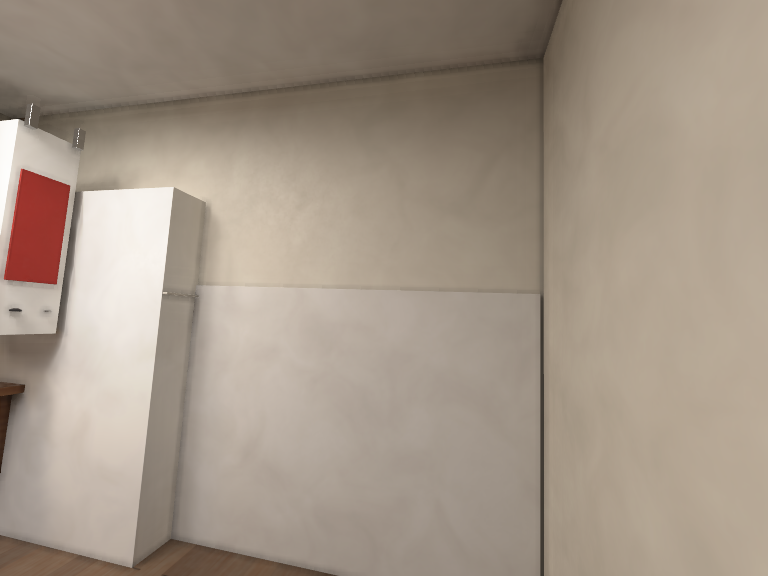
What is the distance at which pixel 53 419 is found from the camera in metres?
2.042

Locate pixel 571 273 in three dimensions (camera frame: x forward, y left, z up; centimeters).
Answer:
(135.6, -76.9, 5.9)

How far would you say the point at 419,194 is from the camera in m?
1.978

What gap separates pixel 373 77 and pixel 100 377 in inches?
98.88

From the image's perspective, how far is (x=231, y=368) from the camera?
2.105m

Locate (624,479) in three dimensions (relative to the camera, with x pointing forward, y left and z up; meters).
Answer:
(0.901, -0.655, -0.522)

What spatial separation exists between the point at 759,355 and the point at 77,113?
399.2cm

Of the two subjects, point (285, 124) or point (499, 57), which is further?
point (285, 124)

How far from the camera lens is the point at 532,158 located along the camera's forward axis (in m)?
1.862

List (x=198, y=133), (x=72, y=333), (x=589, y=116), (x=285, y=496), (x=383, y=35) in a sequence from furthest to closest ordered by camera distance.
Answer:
(x=198, y=133) > (x=72, y=333) > (x=285, y=496) > (x=383, y=35) > (x=589, y=116)

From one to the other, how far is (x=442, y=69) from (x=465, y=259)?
1.192 metres

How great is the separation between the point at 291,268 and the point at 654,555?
195.5cm

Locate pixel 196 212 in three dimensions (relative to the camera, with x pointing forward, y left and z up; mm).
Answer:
(2214, 1255, 505)

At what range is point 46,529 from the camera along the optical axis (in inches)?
77.54

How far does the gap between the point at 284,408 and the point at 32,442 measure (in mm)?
1602

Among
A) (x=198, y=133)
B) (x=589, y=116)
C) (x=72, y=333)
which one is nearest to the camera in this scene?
(x=589, y=116)

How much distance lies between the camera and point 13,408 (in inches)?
83.39

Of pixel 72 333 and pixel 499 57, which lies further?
pixel 72 333

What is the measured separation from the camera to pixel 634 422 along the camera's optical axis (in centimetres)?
85.9

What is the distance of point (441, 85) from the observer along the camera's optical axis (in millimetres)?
2020

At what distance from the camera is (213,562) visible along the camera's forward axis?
1894mm

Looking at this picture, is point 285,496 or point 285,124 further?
point 285,124

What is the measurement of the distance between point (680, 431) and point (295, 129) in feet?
7.755
